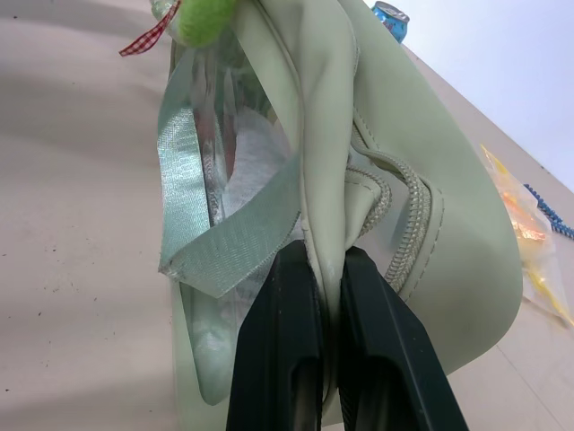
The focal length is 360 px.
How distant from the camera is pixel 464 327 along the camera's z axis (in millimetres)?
103

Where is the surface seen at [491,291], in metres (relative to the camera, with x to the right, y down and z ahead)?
(0.058, 0.021, 0.097)

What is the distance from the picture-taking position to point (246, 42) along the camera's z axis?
13.7cm

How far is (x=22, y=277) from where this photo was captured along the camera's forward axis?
7.32 inches

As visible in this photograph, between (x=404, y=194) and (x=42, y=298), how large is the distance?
187mm

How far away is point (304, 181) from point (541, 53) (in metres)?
0.628

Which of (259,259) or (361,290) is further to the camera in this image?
(259,259)

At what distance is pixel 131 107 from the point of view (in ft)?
1.007

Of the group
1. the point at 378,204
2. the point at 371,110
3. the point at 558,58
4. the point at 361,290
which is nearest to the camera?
the point at 361,290

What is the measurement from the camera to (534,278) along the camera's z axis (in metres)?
0.342

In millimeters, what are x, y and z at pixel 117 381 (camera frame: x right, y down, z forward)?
(-80, 81, 171)

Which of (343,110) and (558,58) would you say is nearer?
(343,110)

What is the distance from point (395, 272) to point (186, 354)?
137mm

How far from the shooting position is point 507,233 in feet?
0.324

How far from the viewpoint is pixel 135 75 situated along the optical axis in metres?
0.338

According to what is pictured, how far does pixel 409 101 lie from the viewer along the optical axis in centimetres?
11.6

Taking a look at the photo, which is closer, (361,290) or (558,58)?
(361,290)

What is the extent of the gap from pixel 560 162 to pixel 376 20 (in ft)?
1.821

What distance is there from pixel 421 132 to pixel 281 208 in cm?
5.2

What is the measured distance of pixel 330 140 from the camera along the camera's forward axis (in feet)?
0.292

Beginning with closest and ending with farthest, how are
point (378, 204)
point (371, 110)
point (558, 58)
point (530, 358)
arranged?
point (378, 204) < point (371, 110) < point (530, 358) < point (558, 58)

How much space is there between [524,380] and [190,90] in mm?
308

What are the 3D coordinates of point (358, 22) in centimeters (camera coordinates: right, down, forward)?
(2.8, -7.1, 12.9)
